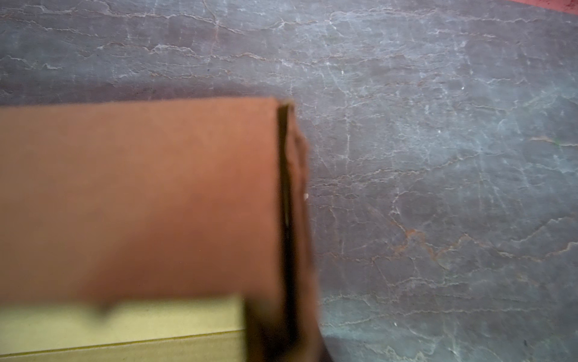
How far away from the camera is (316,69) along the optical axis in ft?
0.683

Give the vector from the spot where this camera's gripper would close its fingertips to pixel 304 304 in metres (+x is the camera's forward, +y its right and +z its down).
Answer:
(0.056, 0.015, 0.039)

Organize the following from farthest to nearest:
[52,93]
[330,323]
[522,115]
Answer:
1. [522,115]
2. [52,93]
3. [330,323]

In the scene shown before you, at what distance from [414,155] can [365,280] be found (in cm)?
11.7

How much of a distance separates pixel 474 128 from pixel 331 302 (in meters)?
0.214

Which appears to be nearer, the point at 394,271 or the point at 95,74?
the point at 394,271

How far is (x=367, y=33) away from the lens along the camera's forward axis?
0.744 ft

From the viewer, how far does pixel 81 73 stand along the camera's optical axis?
0.609 ft

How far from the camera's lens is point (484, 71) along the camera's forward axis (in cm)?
22.7

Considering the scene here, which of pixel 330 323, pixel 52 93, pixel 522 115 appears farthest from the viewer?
pixel 522 115

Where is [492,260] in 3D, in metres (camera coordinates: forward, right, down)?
(0.173, 0.177, 0.068)

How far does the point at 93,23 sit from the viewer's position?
7.89 inches

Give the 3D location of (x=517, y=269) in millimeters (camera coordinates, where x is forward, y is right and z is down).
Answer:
(172, 198, 75)

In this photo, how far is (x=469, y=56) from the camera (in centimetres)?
23.1

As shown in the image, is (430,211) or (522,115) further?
(522,115)

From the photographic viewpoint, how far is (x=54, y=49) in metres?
0.190

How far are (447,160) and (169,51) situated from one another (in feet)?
0.943

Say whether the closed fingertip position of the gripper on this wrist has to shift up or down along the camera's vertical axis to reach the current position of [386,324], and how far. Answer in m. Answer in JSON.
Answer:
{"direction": "down", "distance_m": 0.055}

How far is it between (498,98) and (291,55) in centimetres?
22.7

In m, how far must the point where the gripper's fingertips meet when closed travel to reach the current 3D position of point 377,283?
0.103

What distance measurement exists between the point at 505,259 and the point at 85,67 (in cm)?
40.8

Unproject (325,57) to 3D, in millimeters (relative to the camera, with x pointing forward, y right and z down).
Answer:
(214, 42, -116)

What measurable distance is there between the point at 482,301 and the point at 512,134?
160mm

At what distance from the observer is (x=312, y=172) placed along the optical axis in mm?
179

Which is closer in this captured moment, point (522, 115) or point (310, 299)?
point (310, 299)

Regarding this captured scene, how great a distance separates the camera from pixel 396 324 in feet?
0.505

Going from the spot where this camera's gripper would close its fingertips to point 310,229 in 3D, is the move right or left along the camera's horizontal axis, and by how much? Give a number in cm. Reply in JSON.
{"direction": "right", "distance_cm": 2.2}
